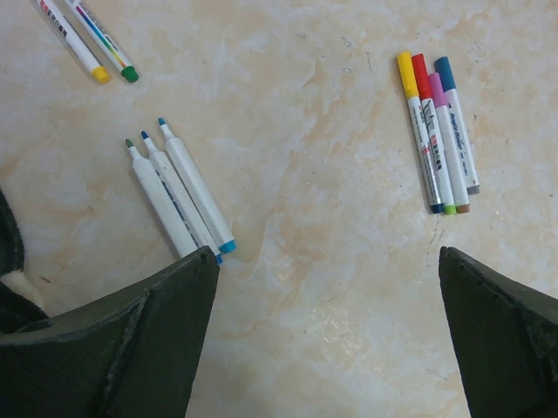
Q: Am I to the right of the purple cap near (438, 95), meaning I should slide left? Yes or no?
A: No.
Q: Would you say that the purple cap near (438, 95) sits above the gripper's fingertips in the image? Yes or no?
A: Yes.
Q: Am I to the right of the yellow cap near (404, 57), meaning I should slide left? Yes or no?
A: No.
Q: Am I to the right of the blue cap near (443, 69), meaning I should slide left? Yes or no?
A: No.
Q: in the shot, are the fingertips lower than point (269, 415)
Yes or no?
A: No.
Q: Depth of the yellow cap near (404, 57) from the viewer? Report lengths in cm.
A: 31.6 cm.
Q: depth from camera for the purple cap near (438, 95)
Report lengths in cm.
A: 31.9 cm.
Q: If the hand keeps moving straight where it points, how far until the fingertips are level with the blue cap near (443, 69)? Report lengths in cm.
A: 22.2 cm.
